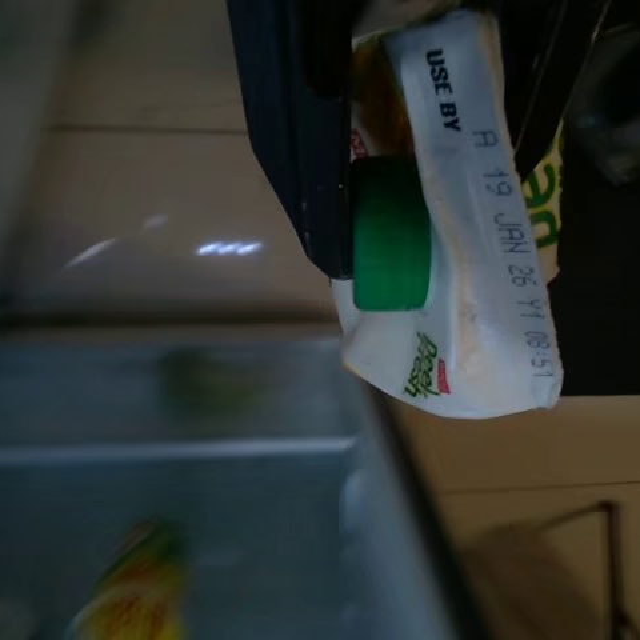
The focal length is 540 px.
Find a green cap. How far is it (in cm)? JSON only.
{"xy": [390, 238], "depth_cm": 7.8}
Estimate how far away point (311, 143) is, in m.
0.068
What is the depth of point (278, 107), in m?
0.067
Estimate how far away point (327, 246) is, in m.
0.080
